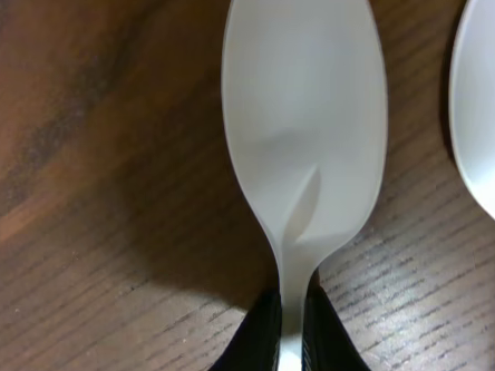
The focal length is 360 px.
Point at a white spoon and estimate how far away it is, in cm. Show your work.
Position in the image: (304, 94)
Edges: (241, 184), (379, 184)
Apparent size = 379 - 241 = 138 px
True size ≈ 3.2 cm
Depth = focal length * true size / apparent size = 360 * 3.2 / 138 = 8.3 cm
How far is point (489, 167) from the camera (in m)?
0.082
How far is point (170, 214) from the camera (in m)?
0.089
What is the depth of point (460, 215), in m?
0.087
